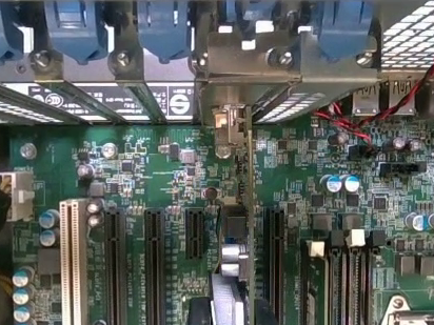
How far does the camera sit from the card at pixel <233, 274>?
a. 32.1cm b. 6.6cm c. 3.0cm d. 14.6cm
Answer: d.
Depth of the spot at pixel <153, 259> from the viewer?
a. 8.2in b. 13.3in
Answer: a.
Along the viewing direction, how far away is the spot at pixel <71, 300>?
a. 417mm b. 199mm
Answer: b.
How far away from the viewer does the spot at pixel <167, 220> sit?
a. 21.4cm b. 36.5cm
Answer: a.
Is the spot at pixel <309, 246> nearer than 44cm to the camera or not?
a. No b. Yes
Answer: b.
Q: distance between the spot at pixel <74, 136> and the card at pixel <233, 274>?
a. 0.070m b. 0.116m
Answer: b.
